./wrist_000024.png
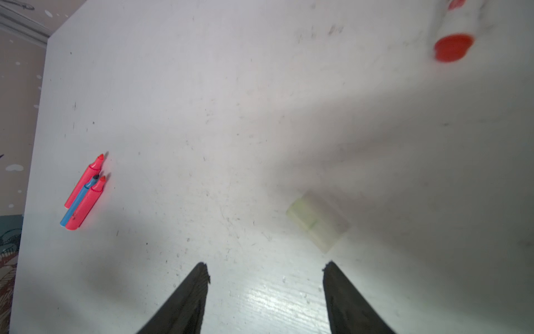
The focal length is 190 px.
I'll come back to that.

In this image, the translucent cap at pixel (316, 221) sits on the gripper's right.
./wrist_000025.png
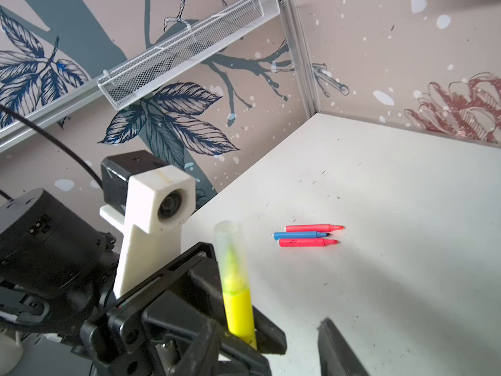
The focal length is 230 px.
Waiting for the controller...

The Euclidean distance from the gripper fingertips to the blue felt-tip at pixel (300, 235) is 379 mm.
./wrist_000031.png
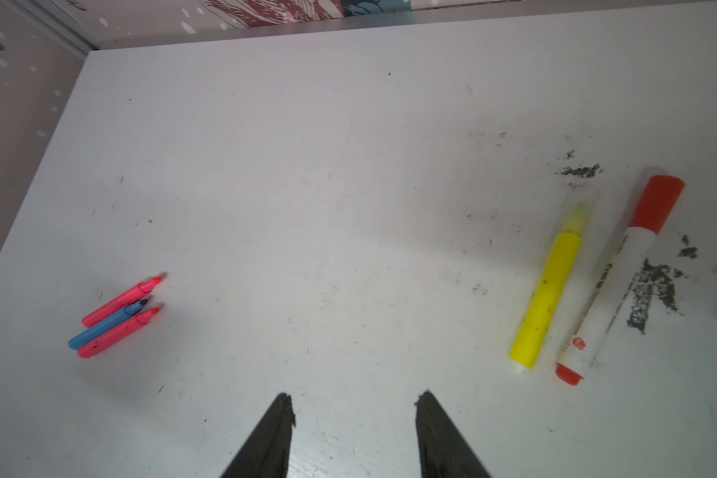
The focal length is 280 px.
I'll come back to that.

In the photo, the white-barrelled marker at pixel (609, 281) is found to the right of the gripper.
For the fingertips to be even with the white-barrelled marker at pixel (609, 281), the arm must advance 93 mm.
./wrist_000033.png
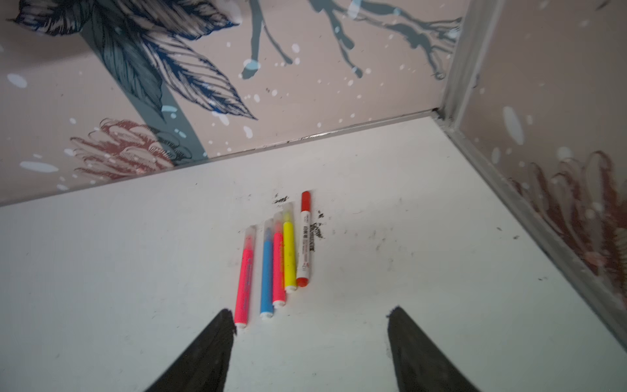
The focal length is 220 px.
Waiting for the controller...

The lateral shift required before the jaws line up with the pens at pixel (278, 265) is 45 mm to the left.
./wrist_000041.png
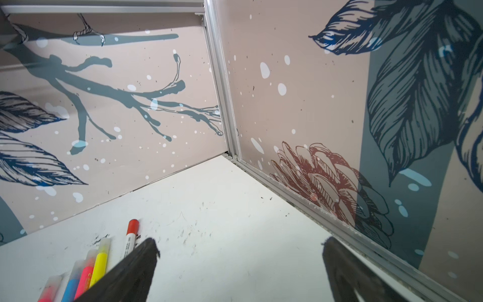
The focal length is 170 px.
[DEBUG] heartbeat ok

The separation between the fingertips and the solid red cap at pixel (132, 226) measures 334 mm.
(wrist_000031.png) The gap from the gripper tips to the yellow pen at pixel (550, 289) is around 172 mm.
